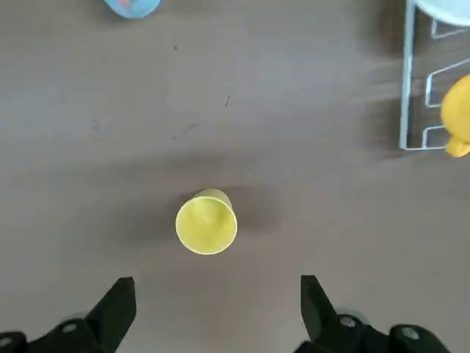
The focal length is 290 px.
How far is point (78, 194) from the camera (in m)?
0.429
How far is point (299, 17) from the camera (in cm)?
37.2
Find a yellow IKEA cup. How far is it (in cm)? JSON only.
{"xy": [456, 103], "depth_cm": 26.7}
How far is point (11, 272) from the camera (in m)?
0.459
